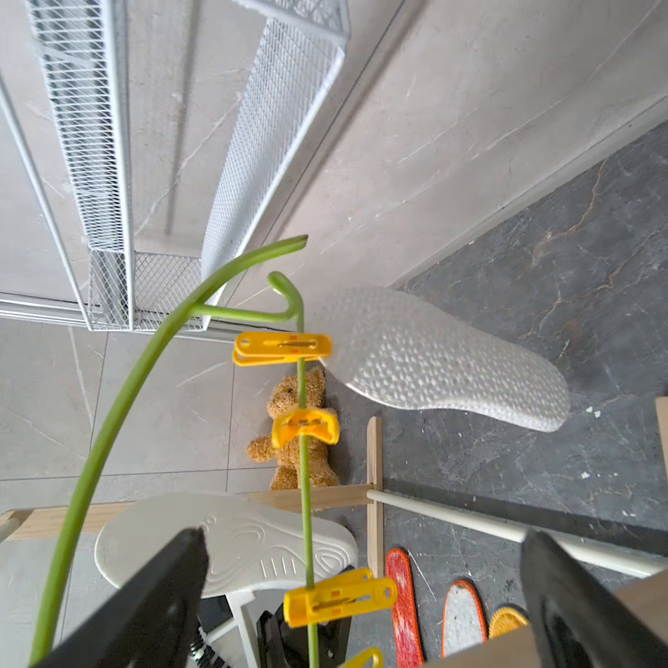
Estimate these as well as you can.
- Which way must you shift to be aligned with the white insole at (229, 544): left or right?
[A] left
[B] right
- [A] left
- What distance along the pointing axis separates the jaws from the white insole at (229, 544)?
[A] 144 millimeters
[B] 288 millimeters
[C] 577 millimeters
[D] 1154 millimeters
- [A] 144 millimeters
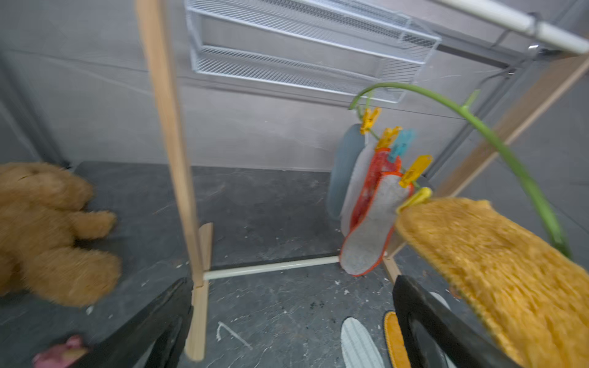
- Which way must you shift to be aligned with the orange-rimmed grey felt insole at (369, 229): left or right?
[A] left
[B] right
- [B] right
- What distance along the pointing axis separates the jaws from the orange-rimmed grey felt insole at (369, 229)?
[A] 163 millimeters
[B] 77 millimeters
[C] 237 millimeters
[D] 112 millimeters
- [C] 237 millimeters
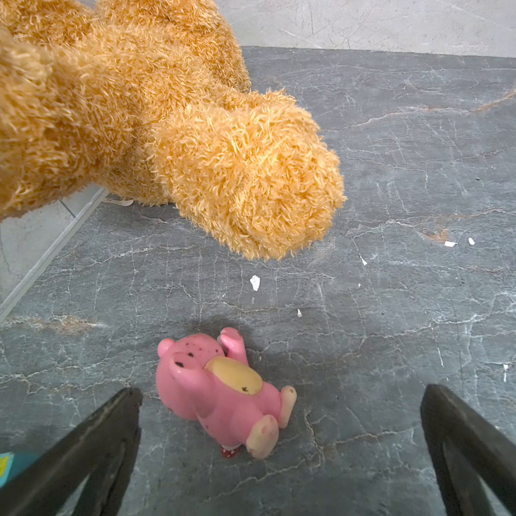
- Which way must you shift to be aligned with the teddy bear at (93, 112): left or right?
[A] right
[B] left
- [B] left
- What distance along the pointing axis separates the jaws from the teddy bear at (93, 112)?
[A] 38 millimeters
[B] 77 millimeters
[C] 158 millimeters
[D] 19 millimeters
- [B] 77 millimeters
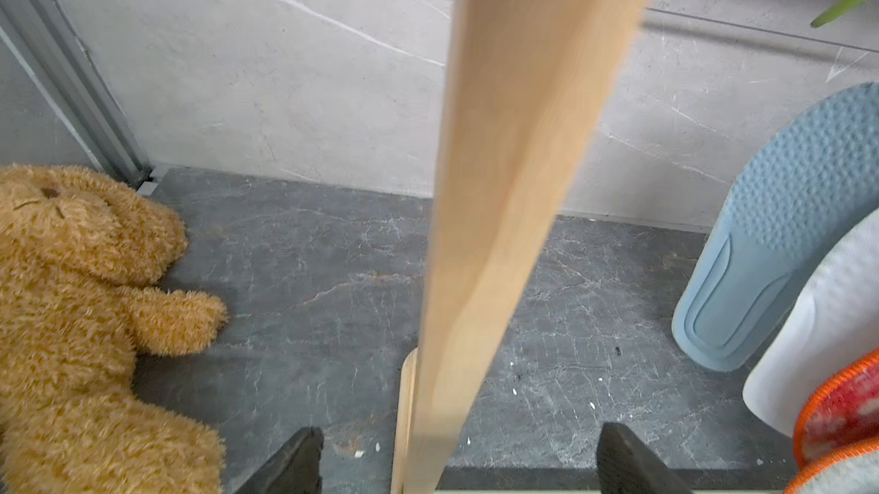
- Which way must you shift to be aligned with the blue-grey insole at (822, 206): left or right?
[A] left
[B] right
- [B] right
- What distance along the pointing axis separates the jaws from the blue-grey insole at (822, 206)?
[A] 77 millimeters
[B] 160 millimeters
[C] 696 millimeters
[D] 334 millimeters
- [B] 160 millimeters
